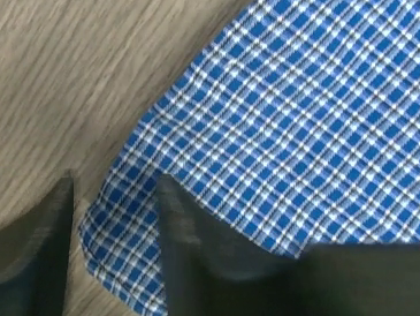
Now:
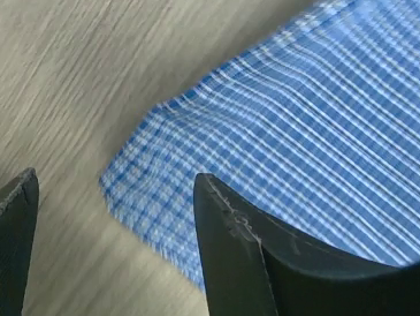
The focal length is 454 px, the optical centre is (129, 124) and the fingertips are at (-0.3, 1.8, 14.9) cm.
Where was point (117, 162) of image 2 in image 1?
[99, 198]
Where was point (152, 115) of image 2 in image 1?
[140, 124]
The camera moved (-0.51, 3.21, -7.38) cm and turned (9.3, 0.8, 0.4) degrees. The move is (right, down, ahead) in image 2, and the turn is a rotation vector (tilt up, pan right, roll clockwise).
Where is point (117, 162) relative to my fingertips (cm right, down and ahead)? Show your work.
Match in image 1: (99, 198)
Lens distortion: small
With the camera's turn undone = (99, 198) rotated by (-9.3, -0.8, -0.4) degrees = (92, 277)
Disparity in y = 277 - 162 = 115 px
Pixels from centre = 277 - 124 = 153 px
Depth = (focal length · move down - pixels from centre · move ahead) / disparity = (454 · 3.21 - 153 · (-7.38)) / 115 = (1457.34 - (-1129.14)) / 115 = 2586.48 / 115 = 22.5 cm
Right of the camera = (x - centre x) · depth / focal length = (117 - 129) · 22.5 / 454 = -0.6 cm
Down from the camera = (y - centre y) · depth / focal length = (162 - 124) · 22.5 / 454 = 1.9 cm
From the fingertips = (right, down, depth) - fingertips = (-0.6, 1.9, 22.5) - (-0.3, 1.8, 14.9) = (-0.3, 0.1, 7.6) cm
Would closing now pinch that exact spot? no
